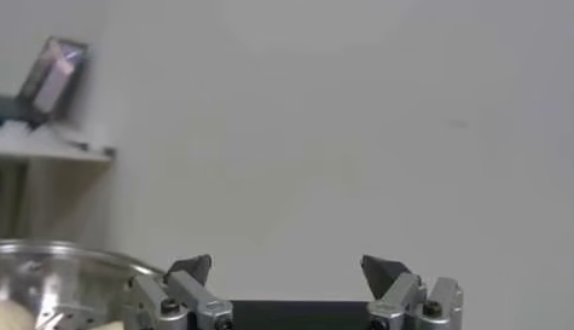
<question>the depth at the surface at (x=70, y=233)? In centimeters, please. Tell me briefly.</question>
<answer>The surface at (x=70, y=233) sits about 112.9 centimeters away.</answer>
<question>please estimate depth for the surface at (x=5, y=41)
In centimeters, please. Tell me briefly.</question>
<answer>Estimated at 158.3 centimeters.</answer>
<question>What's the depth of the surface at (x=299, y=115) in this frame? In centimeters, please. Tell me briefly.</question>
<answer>Looks like 56.7 centimeters.</answer>
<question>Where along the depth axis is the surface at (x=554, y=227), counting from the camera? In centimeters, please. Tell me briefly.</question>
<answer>Estimated at 35.9 centimeters.</answer>
